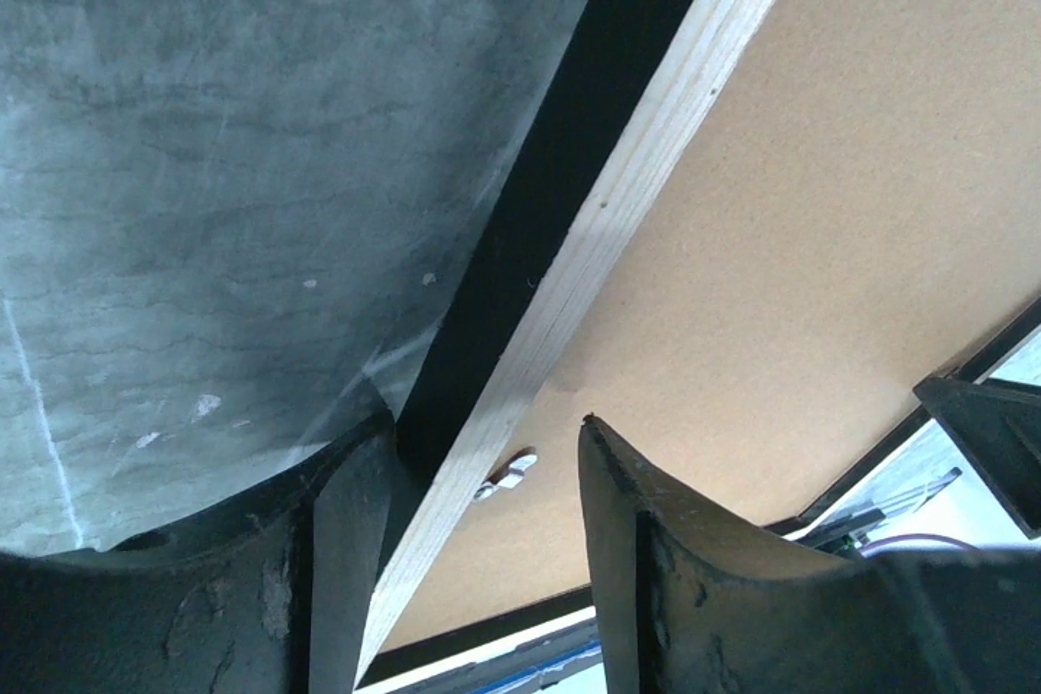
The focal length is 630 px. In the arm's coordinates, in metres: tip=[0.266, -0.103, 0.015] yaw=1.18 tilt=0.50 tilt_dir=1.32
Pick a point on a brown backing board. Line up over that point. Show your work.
Brown backing board: pixel (894, 188)
Going straight down, the gripper lands at: (481, 424)
Gap right in the picture: about 0.124 m
Gap up in the picture: about 0.029 m
Picture right, in the arm's axes = (cos(yaw), sin(yaw)) = (cos(1.18), sin(1.18)) = (0.381, 0.925)
Picture up, in the arm's axes = (-sin(yaw), cos(yaw)) = (-0.925, 0.381)
Move = gap right * picture right + gap up * picture up = 0.124 * (0.381, 0.925) + 0.029 * (-0.925, 0.381) = (0.020, 0.126) m
New position = tip + move = (0.266, -0.103) + (0.020, 0.126) = (0.286, 0.023) m
Length of the move = sqrt(0.020^2 + 0.126^2) = 0.128 m
Already lined up (within 0.02 m)? 0.128 >= 0.02, so no
